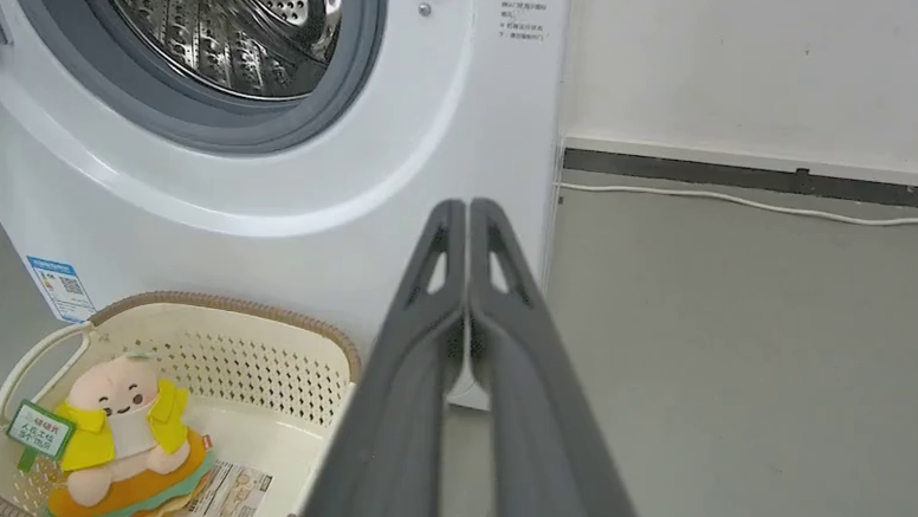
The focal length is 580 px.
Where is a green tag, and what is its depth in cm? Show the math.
Location: (38, 428)
Opposite edges: (7, 427), (60, 453)
Size in pixels = √((60 - 7)² + (453 - 427)²) = 59 px
True size ≈ 5.1 cm
Depth = focal length · true size / size in pixels = 580 · 5.1 / 59 = 50.1 cm
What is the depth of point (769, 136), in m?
0.911
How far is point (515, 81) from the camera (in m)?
0.397
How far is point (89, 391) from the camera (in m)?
0.508
